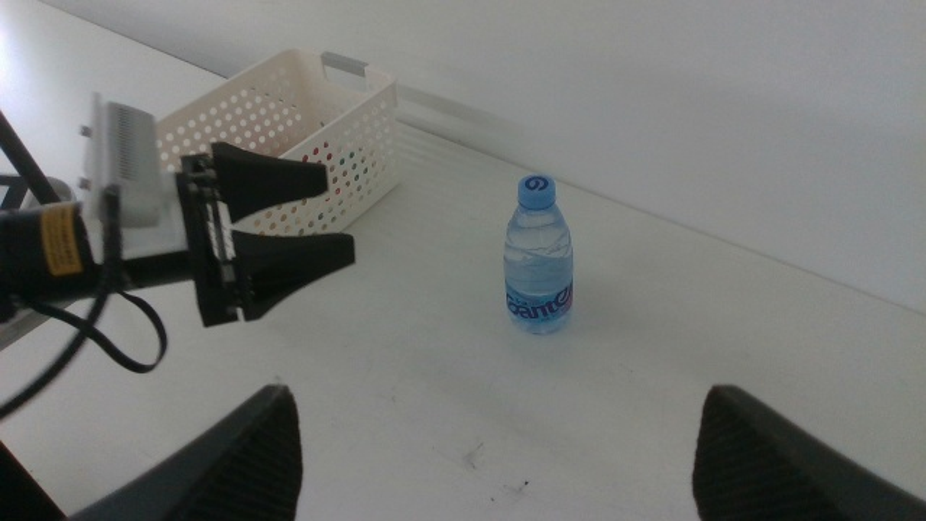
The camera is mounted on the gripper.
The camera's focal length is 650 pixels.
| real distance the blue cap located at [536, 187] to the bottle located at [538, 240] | 0.050 m |
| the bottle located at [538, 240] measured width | 0.059 m |
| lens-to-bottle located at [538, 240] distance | 0.553 m |
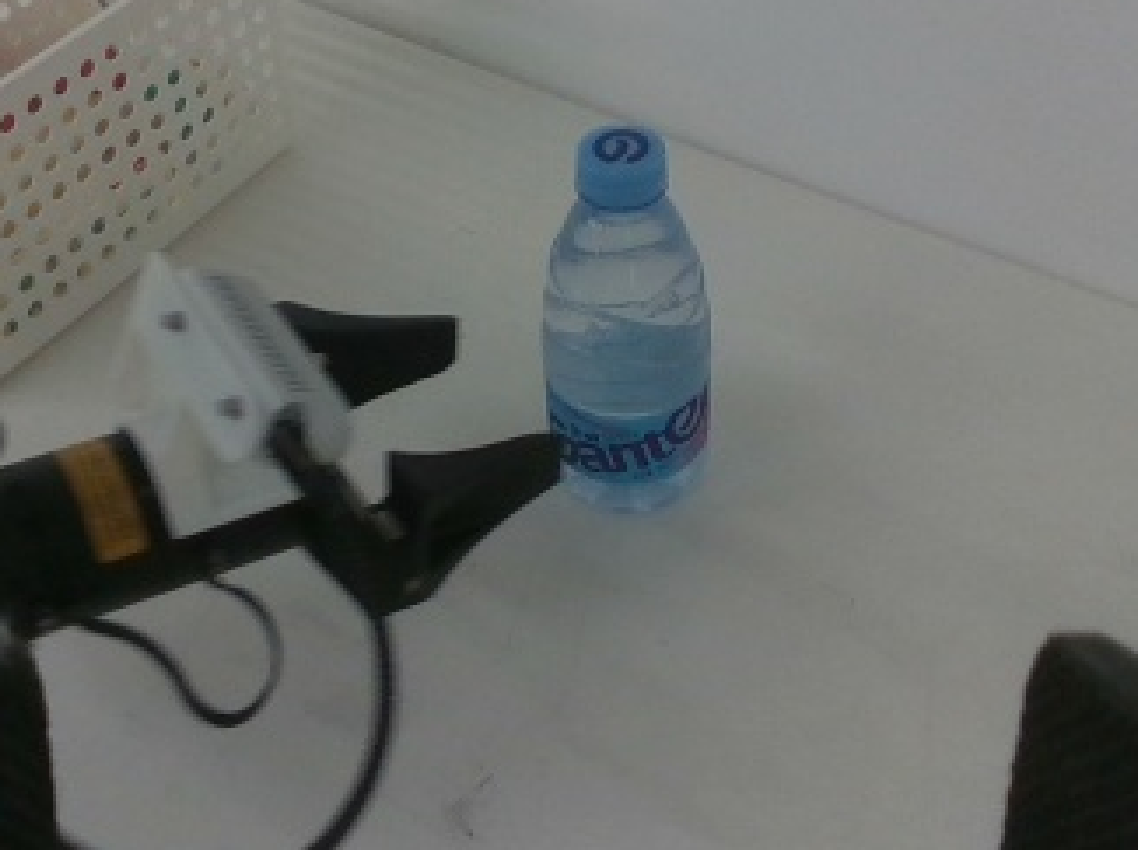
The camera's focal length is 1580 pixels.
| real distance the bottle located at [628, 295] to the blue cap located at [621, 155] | 0.055 m |
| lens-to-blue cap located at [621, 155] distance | 0.523 m |
